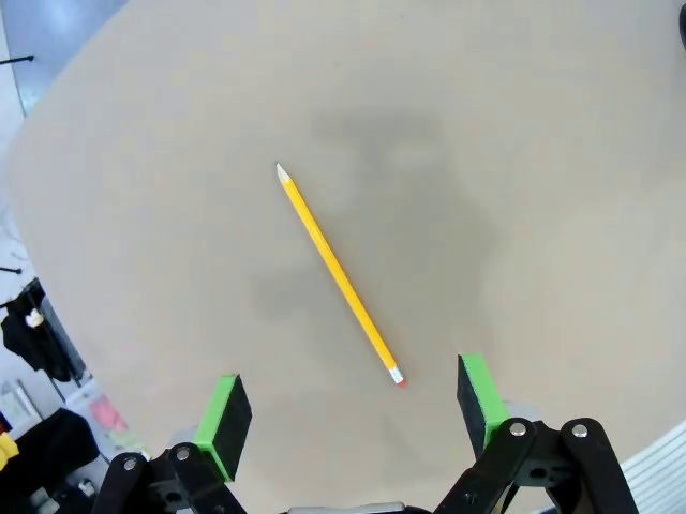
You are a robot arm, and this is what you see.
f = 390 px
closest between the spot at (195, 386) and the spot at (69, 399): The spot at (195, 386).
the spot at (379, 260) z-depth: 0.266 m.
depth to the spot at (588, 467): 0.072 m.
the spot at (255, 463) distance from viewpoint: 0.322 m.
straight-line distance the spot at (323, 381) to the spot at (255, 463): 0.118 m.
the spot at (581, 226) depth: 0.240 m.
